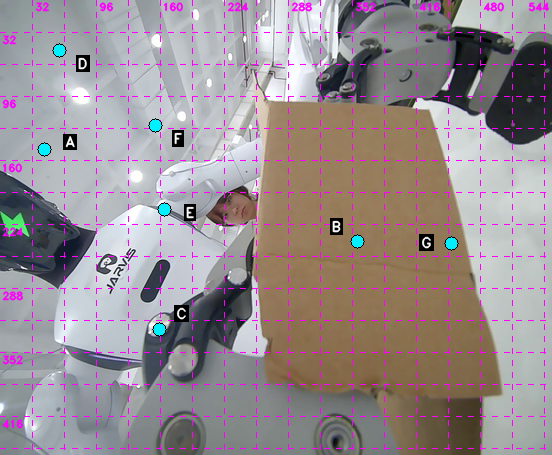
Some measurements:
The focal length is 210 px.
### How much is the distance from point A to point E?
Estimated: 442.2 centimeters.

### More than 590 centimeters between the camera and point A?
nope

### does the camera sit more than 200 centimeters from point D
yep

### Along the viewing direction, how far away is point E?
Roughly 44.0 centimeters from the viewpoint.

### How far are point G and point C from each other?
Estimated: 10.3 centimeters.

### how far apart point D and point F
The distance is about 190.6 centimeters.

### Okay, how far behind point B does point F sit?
Point F sits 442.6 centimeters further back.

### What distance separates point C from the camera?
Looks like 6.8 centimeters.

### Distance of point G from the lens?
6.6 centimeters or so.

